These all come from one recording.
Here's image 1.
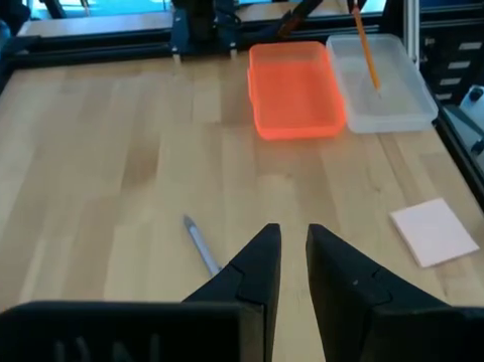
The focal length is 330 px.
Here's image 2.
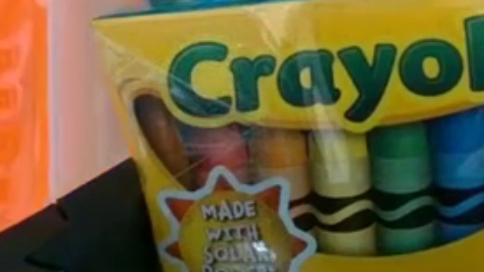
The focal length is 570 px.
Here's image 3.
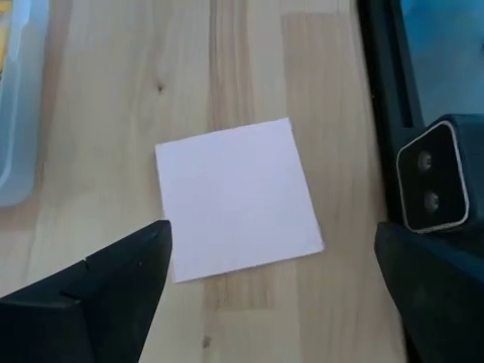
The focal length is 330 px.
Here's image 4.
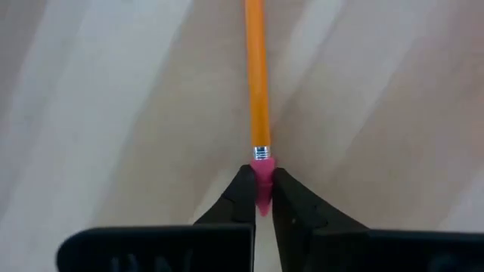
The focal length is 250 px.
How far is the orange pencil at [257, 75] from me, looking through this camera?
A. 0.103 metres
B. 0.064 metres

A

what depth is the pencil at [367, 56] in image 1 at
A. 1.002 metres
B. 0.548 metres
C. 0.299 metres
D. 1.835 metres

B

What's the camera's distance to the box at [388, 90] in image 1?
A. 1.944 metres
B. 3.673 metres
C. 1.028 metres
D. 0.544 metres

D

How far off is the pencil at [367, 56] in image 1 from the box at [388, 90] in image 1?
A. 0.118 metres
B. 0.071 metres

B

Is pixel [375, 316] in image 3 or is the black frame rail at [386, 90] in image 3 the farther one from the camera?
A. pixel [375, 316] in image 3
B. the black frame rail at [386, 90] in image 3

B

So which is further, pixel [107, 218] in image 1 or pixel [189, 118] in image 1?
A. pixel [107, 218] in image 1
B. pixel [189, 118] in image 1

B

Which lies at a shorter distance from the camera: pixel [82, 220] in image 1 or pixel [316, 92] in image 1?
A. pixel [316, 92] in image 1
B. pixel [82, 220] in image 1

B

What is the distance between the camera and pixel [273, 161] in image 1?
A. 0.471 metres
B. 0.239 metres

A

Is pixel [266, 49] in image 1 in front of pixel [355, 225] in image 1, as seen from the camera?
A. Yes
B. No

B

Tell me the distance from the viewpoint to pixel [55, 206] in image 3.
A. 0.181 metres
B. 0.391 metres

A

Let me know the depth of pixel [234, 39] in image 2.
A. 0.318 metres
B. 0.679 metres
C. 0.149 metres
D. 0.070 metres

D

